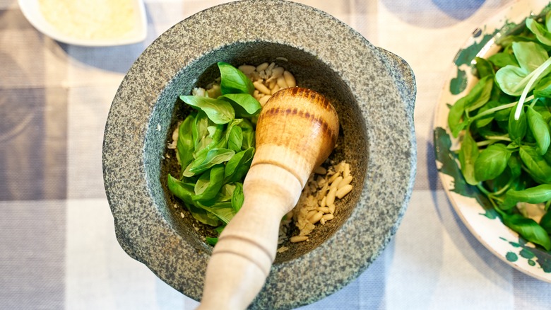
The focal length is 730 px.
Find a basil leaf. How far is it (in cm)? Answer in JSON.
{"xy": [469, 103], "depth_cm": 54.3}
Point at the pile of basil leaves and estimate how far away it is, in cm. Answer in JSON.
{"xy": [217, 150], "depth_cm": 47.2}
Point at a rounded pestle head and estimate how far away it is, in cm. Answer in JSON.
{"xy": [296, 131], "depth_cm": 46.5}
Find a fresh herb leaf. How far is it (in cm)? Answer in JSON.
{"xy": [211, 107], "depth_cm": 48.8}
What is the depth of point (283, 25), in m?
0.463
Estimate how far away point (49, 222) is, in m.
0.616
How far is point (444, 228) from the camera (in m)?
0.587
